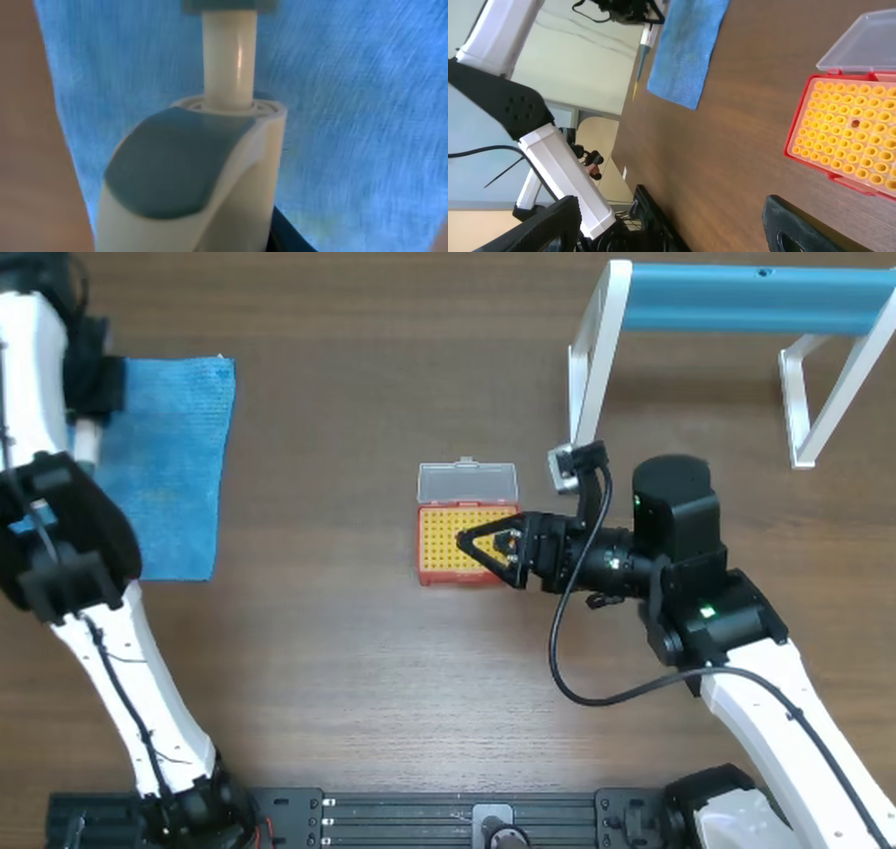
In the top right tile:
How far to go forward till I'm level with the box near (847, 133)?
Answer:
9.4 cm.
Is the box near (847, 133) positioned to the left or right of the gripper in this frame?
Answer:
Right.
